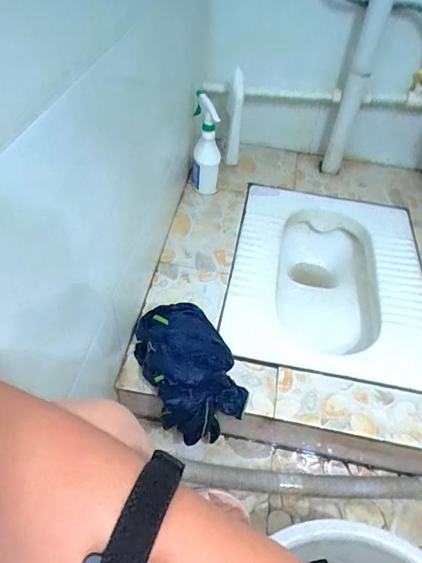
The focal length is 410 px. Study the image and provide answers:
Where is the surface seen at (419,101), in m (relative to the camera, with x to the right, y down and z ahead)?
(0.524, -0.451, 1.021)

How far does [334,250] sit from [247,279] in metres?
0.296

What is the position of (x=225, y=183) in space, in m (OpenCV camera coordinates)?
(0.038, -0.252, 1.049)

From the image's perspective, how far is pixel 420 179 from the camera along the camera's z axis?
1093 mm

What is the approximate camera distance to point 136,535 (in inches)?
7.63

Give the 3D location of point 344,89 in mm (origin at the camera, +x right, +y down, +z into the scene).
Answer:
(325, -467, 989)

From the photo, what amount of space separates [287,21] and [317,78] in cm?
25.0

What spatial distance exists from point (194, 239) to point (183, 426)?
0.422 m

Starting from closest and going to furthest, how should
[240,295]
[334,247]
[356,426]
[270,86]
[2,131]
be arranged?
[2,131] < [356,426] < [240,295] < [334,247] < [270,86]

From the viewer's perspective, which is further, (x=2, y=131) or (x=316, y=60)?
(x=316, y=60)

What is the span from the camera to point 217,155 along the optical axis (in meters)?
0.968

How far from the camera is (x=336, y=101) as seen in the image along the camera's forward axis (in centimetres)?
106.3

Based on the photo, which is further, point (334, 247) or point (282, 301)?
point (334, 247)

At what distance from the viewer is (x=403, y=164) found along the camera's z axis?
111.8 centimetres

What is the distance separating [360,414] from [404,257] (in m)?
0.438

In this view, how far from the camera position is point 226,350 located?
66.8 cm

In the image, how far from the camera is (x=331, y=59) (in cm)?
123.0

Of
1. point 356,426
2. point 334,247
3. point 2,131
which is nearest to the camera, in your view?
point 2,131

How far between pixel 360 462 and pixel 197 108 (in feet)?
2.631

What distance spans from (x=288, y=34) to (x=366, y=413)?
97.4 cm

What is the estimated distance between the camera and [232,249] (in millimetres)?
904

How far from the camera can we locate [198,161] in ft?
3.235

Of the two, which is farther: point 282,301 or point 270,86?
point 270,86
